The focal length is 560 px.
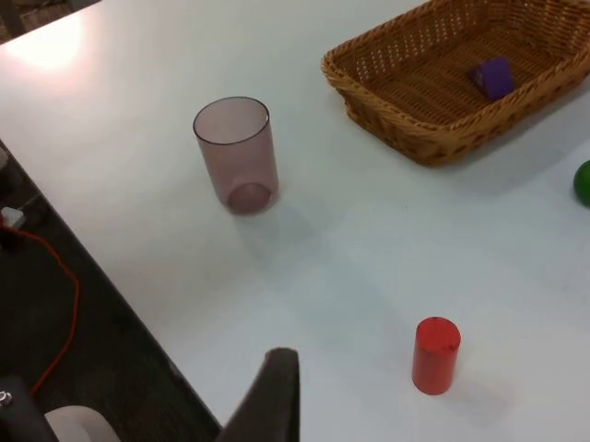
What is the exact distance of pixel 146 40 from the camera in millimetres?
806

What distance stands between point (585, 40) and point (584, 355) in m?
0.39

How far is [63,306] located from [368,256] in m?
1.24

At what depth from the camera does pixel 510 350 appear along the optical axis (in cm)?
42.9

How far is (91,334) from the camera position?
1435 millimetres

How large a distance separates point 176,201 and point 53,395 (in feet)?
3.17

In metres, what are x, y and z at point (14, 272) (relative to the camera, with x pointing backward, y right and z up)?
(-1.616, -0.796, -0.100)

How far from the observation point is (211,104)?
0.52 meters

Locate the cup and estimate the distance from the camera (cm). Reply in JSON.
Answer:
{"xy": [235, 152], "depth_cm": 48.9}

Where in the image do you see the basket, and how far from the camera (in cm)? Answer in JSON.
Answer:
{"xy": [406, 129], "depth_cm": 52.1}

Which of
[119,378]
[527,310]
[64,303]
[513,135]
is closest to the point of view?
[527,310]

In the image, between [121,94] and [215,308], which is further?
[121,94]

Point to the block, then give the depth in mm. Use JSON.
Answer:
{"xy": [493, 77], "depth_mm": 612}

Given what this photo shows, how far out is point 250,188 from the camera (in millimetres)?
528

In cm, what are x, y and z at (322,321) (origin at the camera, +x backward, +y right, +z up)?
(-46.3, 2.3, -7.0)

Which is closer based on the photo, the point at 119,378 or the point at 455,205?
the point at 455,205

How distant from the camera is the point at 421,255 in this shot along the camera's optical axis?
498 mm

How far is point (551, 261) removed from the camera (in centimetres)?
47.9

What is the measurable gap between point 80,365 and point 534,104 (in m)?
1.20

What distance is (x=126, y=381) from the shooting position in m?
1.33
